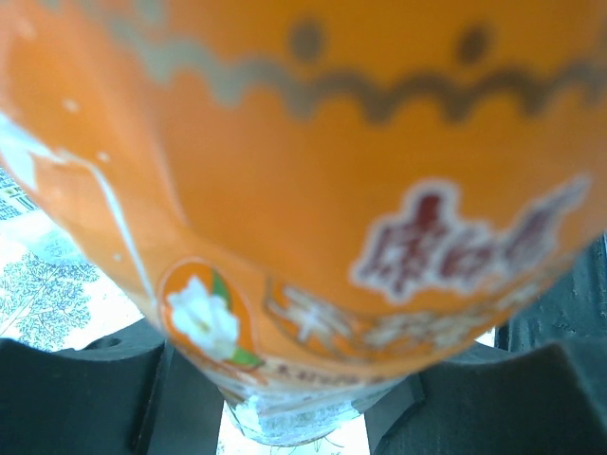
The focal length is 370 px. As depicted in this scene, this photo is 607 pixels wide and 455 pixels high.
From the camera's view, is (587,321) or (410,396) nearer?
(410,396)

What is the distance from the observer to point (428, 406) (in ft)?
0.233

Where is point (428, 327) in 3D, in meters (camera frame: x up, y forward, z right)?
(-0.015, 0.058, 0.021)

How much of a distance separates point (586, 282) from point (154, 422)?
0.936ft

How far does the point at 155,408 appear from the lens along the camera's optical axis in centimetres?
7.2

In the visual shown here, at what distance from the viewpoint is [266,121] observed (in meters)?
0.043

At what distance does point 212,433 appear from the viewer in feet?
0.354

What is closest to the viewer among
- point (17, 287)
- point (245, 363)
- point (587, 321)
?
point (245, 363)

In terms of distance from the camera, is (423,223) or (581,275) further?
(581,275)

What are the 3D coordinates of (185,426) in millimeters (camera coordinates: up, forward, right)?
(-46, 86, -26)

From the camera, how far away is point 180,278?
57mm

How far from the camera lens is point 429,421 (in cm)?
7.1

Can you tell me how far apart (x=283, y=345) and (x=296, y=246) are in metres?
0.020

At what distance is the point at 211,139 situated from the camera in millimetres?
45

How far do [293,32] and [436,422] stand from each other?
0.069 meters

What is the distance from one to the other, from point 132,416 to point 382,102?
0.216ft

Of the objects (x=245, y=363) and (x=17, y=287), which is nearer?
(x=245, y=363)

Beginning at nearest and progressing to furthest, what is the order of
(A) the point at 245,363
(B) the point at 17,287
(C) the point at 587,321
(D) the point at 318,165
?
(D) the point at 318,165 → (A) the point at 245,363 → (C) the point at 587,321 → (B) the point at 17,287

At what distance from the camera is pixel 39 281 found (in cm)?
25.9

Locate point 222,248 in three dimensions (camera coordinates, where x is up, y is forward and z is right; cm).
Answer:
(-0.2, 5.2, -1.0)

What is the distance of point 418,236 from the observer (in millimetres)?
49

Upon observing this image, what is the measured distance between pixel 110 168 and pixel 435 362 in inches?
2.44
